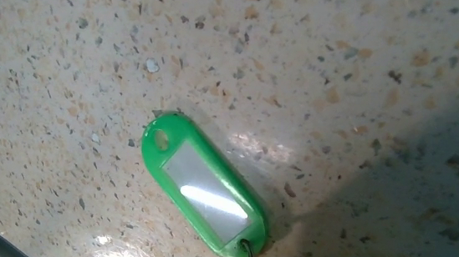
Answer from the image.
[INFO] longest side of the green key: 4.9 centimetres.
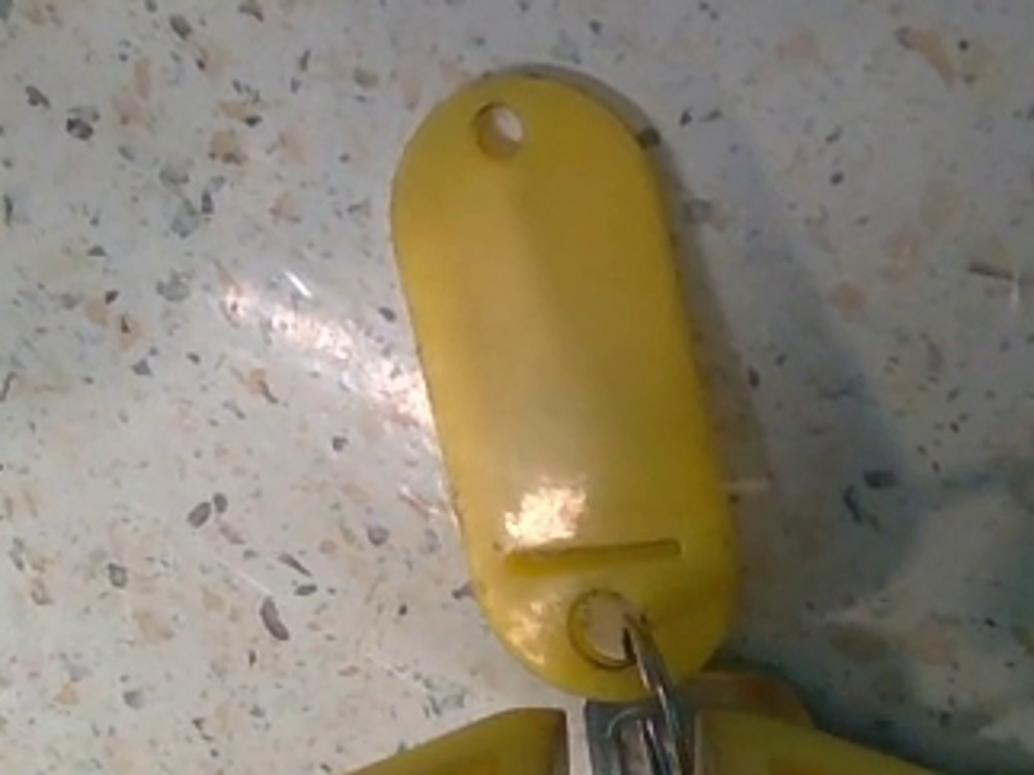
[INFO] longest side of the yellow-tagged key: 4.9 centimetres.
